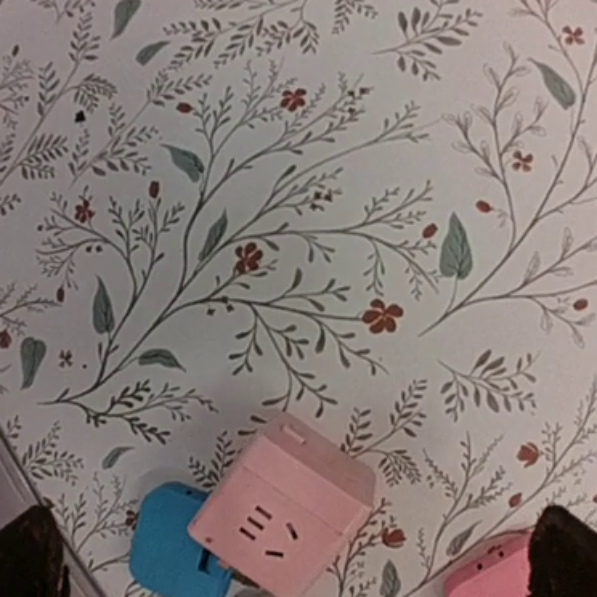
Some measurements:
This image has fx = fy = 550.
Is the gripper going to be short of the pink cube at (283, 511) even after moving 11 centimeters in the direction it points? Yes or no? No.
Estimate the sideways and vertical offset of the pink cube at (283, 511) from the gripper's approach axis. Left: 0.5 centimeters, down: 9.3 centimeters.
